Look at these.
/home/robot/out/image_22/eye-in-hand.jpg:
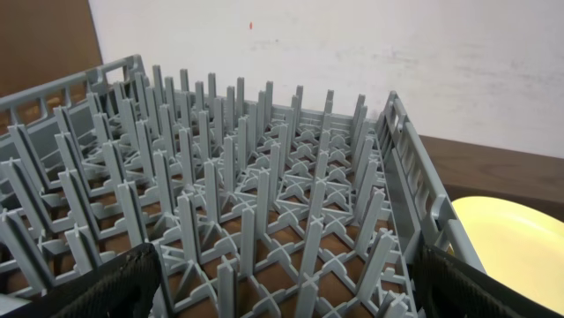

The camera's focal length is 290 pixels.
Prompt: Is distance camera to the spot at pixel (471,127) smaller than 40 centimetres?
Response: no

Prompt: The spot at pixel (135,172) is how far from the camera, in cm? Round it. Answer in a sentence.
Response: The depth at the spot at pixel (135,172) is 37 centimetres.

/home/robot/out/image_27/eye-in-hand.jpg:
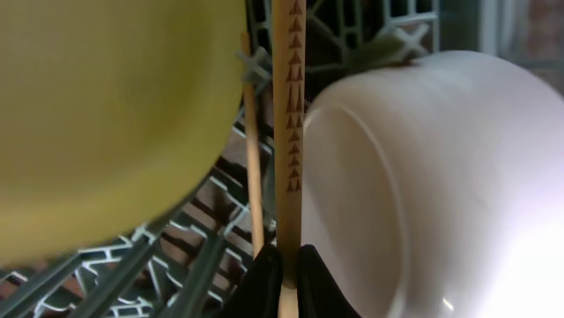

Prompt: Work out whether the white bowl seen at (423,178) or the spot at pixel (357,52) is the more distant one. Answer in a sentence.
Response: Ranking the white bowl seen at (423,178) and the spot at pixel (357,52) by depth, the farther comes out as the spot at pixel (357,52).

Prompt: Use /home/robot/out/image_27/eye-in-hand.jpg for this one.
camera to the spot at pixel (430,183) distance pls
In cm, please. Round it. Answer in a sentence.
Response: The camera's distance to the spot at pixel (430,183) comes out to 7 centimetres.

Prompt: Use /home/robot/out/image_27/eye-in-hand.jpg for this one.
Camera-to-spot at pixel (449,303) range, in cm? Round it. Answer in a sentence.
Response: The camera is separated from the spot at pixel (449,303) by 7 centimetres.

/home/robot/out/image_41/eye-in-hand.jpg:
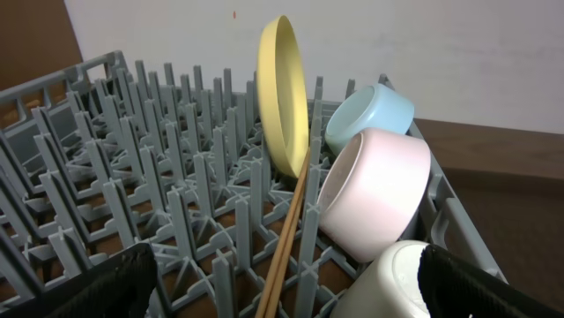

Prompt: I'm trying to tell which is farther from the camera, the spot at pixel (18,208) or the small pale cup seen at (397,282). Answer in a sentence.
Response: Given the spot at pixel (18,208) and the small pale cup seen at (397,282), the farther one from the lens is the spot at pixel (18,208).

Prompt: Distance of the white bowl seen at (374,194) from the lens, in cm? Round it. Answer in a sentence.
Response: By my estimate, the white bowl seen at (374,194) is 20 centimetres from the camera.

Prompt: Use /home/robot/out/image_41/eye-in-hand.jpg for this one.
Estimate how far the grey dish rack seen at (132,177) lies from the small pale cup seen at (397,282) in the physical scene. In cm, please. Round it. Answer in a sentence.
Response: distance from the small pale cup seen at (397,282) to the grey dish rack seen at (132,177) is roughly 33 centimetres

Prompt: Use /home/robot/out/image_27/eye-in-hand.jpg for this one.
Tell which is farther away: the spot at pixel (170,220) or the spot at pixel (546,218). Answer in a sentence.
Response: Of the spot at pixel (170,220) and the spot at pixel (546,218), the one with the larger depth is the spot at pixel (170,220).

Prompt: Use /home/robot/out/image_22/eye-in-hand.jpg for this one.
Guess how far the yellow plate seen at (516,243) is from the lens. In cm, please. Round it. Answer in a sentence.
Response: The yellow plate seen at (516,243) sits 34 centimetres from the camera.

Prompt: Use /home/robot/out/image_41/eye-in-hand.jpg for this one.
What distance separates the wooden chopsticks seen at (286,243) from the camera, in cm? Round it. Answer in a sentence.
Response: The depth at the wooden chopsticks seen at (286,243) is 27 centimetres.

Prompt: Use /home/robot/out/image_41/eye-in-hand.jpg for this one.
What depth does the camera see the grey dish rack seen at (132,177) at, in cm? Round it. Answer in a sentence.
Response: The grey dish rack seen at (132,177) sits 36 centimetres from the camera.

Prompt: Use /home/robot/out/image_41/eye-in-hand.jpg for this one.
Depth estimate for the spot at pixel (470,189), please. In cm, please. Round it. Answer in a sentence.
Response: The spot at pixel (470,189) has a depth from the camera of 39 centimetres.

